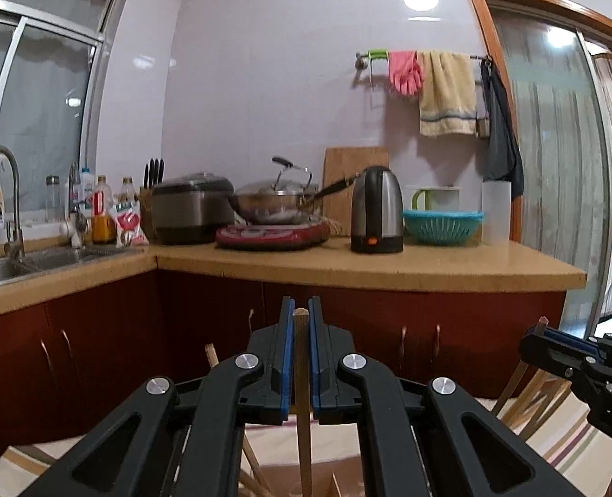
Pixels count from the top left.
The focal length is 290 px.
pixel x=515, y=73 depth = 38.7 in
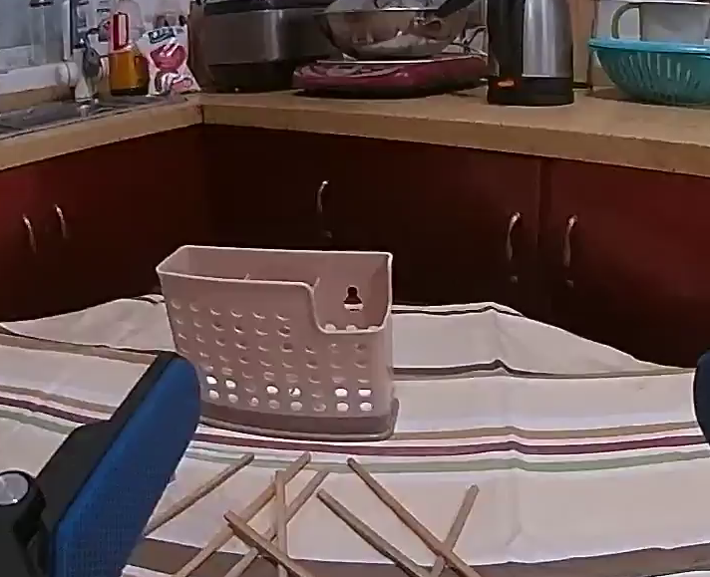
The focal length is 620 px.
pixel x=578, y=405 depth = 20.2 in
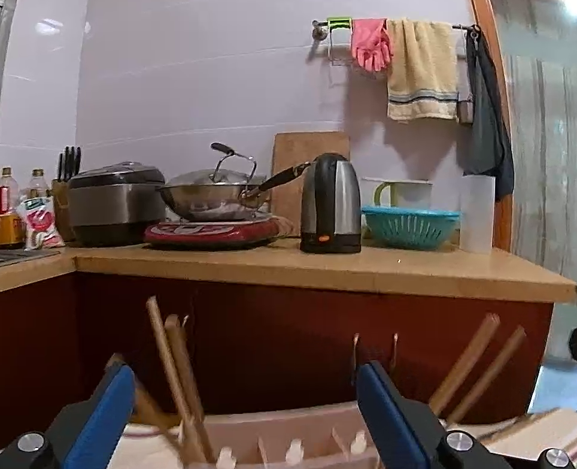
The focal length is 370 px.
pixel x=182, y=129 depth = 52.4 in
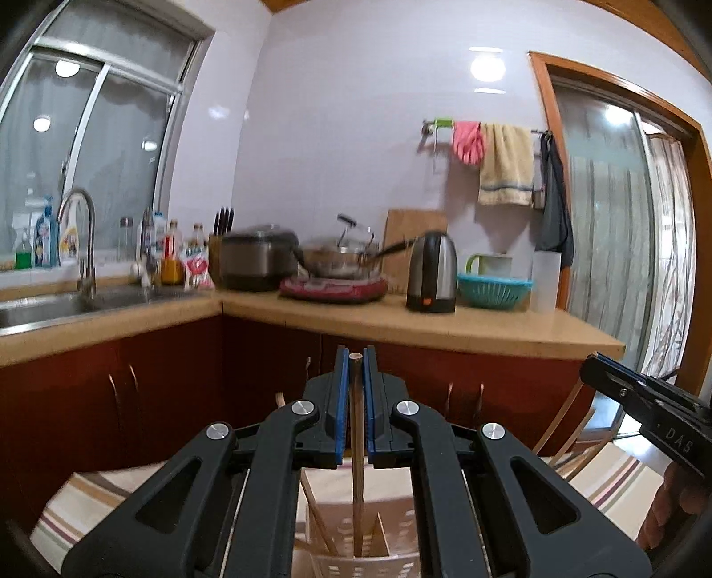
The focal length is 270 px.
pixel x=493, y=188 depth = 36.4 in
